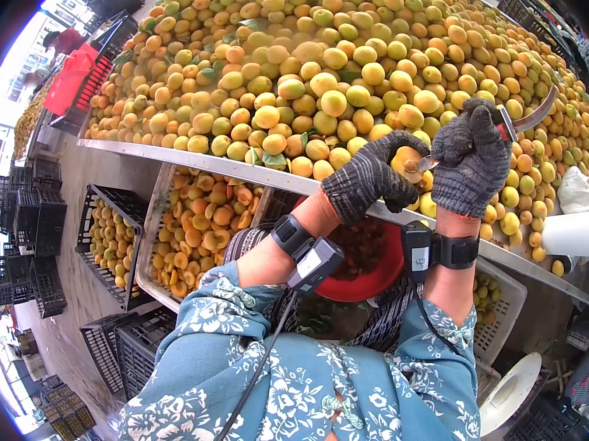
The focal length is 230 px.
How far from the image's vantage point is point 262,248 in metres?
0.28

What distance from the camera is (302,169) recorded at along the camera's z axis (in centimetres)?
35.8

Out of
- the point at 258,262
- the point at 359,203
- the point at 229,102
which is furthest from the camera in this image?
the point at 229,102

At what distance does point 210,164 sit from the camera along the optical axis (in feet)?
1.19

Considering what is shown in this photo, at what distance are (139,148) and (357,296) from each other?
0.62 m

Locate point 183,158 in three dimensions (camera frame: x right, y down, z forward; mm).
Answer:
(-204, -116, 372)

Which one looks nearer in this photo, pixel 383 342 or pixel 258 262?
pixel 258 262

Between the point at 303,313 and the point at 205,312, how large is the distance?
0.59 metres

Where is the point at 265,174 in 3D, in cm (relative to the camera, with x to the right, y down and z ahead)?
(-4.4, -7.1, 34.6)

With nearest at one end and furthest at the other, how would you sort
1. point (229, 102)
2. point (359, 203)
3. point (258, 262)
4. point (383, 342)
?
point (359, 203) → point (258, 262) → point (383, 342) → point (229, 102)

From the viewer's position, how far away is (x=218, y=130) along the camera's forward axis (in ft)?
1.27

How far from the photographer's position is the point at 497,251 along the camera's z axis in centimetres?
27.8

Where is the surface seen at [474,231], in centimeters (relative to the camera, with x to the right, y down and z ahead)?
(19.1, 0.9, 18.5)

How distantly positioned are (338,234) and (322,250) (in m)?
0.45

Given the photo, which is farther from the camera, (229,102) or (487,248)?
(229,102)

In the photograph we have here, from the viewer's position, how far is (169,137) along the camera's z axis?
15.80 inches

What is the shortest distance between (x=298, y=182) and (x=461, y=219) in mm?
231

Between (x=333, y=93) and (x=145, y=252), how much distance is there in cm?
67.1

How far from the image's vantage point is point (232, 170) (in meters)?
0.35

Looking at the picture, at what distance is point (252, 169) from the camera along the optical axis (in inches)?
13.72

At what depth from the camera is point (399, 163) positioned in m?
0.24

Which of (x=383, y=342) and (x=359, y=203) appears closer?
(x=359, y=203)

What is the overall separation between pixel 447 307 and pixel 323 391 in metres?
0.17
